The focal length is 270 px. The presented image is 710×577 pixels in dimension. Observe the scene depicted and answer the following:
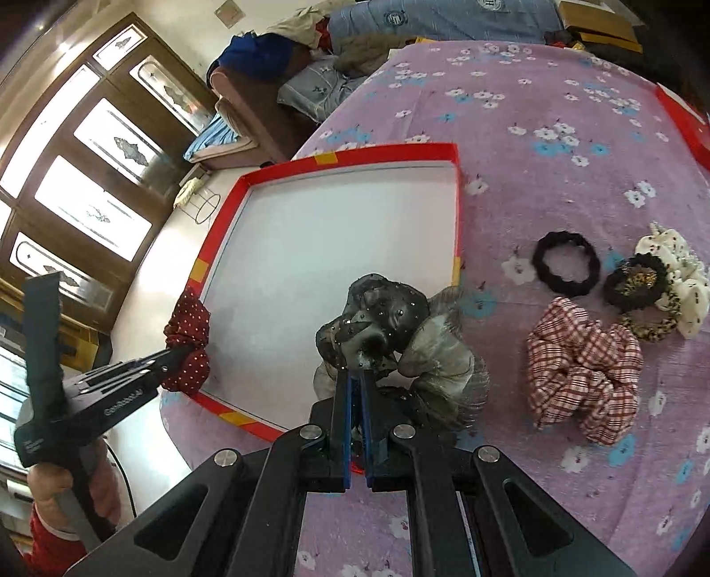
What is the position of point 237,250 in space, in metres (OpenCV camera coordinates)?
(-0.127, -0.062, 0.283)

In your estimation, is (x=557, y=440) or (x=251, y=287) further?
(x=251, y=287)

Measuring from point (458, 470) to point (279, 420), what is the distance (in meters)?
0.160

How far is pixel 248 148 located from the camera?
1.690 meters

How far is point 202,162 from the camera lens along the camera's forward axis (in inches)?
91.26

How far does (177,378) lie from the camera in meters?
0.197

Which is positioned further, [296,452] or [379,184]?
[379,184]

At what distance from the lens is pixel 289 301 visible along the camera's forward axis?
0.753 feet

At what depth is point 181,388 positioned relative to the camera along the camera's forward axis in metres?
0.200

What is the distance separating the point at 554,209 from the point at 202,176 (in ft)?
10.565

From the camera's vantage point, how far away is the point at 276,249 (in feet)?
0.850

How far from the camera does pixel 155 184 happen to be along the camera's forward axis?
94.10 inches

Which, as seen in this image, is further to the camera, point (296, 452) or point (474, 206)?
point (474, 206)

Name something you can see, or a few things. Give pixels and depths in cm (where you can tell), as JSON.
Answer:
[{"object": "purple floral cloth", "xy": [532, 132], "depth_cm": 20.2}, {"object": "grey sheer scrunchie", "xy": [399, 337], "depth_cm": 12.6}, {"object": "black hair tie", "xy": [566, 263]}, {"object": "red plaid scrunchie", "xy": [581, 368], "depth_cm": 10.6}]

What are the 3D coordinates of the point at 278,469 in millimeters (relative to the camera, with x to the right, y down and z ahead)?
(-19, 43, 61)

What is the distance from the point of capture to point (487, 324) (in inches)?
6.54

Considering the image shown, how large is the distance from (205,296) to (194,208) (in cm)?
260.5

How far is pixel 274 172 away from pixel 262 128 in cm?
157.5
